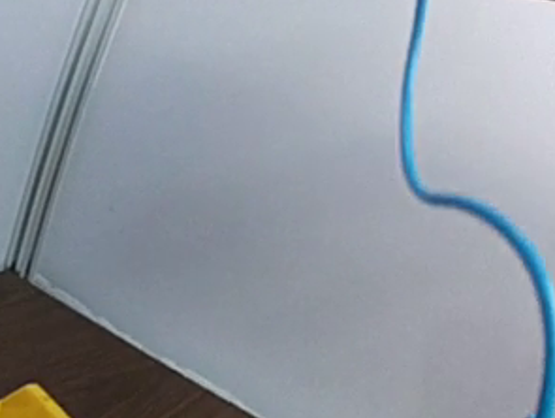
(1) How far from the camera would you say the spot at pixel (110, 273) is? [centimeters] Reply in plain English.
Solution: Around 75.1 cm.
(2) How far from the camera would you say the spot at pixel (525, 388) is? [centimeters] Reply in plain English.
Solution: Around 59.5 cm.
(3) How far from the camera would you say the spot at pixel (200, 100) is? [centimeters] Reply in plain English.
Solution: Around 70.9 cm.
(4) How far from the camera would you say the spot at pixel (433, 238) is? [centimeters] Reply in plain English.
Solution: Around 62.6 cm.
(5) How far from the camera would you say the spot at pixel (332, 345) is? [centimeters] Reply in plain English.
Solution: Around 66.0 cm.
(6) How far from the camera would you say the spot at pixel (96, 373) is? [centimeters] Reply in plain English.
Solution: Around 58.5 cm.
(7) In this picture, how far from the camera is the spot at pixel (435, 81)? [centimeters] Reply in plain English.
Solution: The depth is 62.5 cm.
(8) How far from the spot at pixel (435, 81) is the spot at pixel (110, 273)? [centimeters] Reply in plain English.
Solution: The distance is about 43.8 cm.
